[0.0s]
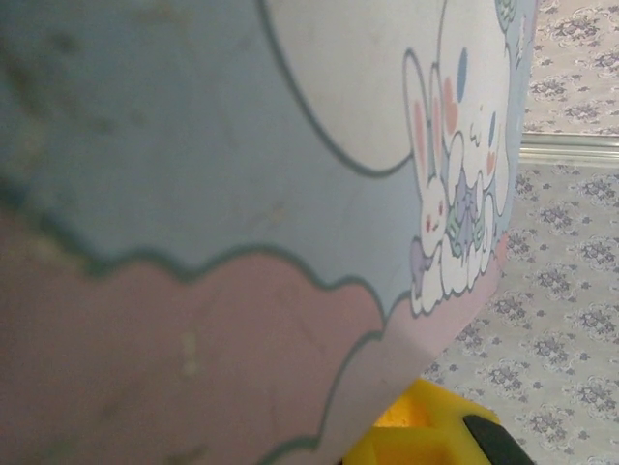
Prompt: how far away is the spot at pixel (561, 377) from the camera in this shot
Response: 23.5 in.

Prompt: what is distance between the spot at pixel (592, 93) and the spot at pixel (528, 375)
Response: 17.8 in.

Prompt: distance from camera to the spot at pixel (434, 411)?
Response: 2.5 in.

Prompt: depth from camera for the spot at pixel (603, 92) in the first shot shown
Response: 22.3 in.

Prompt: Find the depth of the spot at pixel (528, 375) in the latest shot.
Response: 23.9 in.

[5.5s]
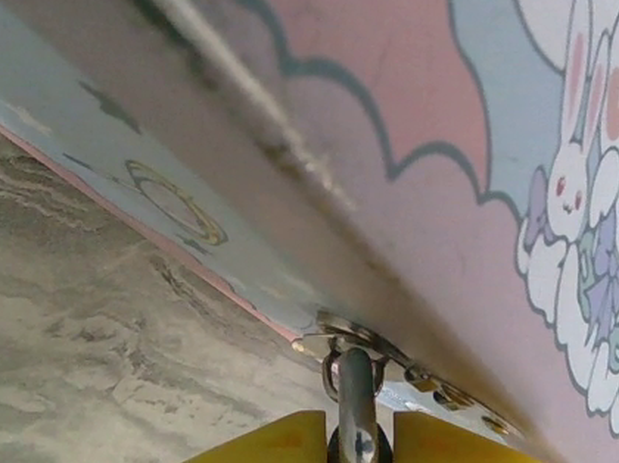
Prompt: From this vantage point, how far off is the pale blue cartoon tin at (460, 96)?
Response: 2.2 in.

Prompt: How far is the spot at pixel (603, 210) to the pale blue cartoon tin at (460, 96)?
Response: 1.5 in.

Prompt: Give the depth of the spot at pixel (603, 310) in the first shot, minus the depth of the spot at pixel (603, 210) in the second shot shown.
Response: 20.8 in.

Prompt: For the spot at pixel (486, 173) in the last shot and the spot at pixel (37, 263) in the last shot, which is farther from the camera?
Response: The spot at pixel (37, 263) in the last shot.

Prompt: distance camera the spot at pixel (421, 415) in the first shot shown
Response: 2.6 in.

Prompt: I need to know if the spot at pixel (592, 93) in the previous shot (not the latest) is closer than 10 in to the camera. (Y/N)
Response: N.

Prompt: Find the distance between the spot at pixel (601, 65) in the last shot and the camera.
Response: 2.9 in.

